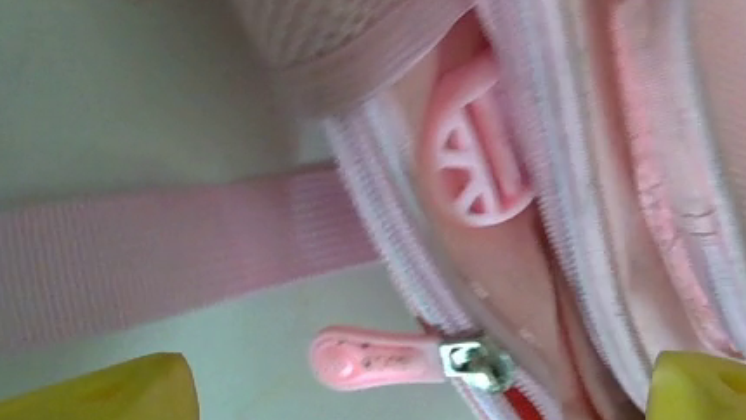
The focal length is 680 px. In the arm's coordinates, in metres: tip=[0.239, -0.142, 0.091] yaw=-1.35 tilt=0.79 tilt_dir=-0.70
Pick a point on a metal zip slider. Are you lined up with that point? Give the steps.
Metal zip slider: at (361, 347)
Where the gripper would land, going straight down: (216, 293)
Offset right in the image ≈ 0.025 m
Offset up in the image ≈ -0.013 m
Image right, in the arm's axes = (cos(yaw), sin(yaw)) = (cos(-1.35), sin(-1.35)) = (0.219, -0.976)
Image up, in the arm's axes = (-sin(yaw), cos(yaw)) = (0.976, 0.219)
Move = offset right * image right + offset up * image up = 0.025 * (0.219, -0.976) + (-0.013) * (0.976, 0.219) = (-0.007, -0.027) m
Target = tip + move = (0.239, -0.142) + (-0.007, -0.027) = (0.232, -0.169) m
Length of the move = sqrt((-0.007)^2 + (-0.027)^2) = 0.028 m
Lined up (within 0.02 m)? 0.028 >= 0.02, so no
